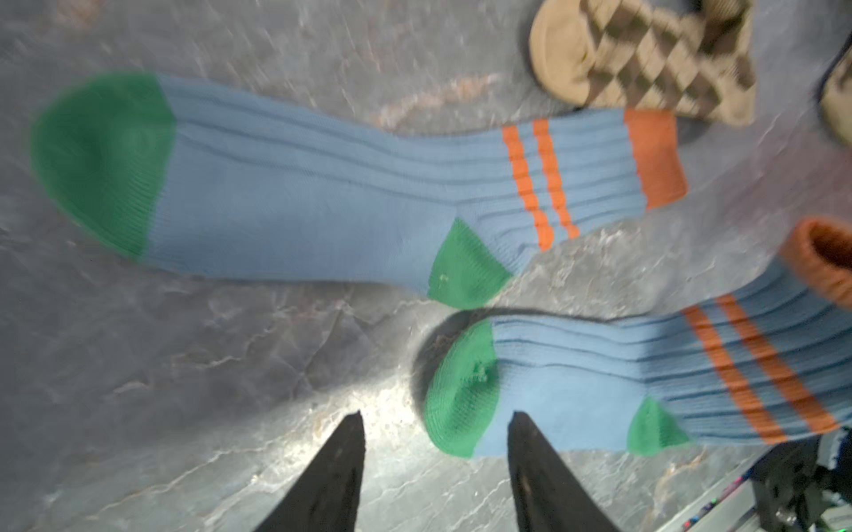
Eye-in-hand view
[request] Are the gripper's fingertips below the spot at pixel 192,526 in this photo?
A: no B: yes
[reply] A
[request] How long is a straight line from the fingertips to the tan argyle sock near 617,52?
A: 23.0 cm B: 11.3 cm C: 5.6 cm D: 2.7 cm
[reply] A
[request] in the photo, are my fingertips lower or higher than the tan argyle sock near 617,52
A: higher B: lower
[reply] B
